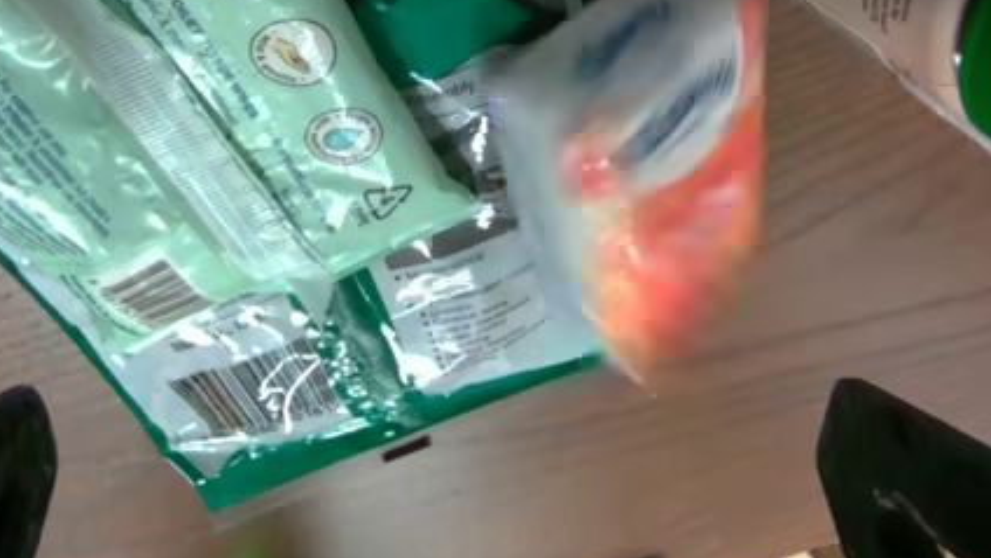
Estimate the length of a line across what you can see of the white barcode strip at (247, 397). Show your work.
Physical size ≈ 3.5 cm
Edge pixels: (198, 413), (325, 372)
Apparent size = √((325 - 198)² + (413 - 372)²) = 133 px
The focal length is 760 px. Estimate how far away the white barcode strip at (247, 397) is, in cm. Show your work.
Distance from the camera = focal length × physical size / apparent size = 760 × 3.5 / 133 = 20.0 cm
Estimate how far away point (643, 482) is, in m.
0.319
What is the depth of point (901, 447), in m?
0.074
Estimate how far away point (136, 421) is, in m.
0.215
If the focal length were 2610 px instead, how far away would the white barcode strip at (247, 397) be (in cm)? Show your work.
Distance from the camera = focal length × physical size / apparent size = 2610 × 3.5 / 133 = 68.7 cm
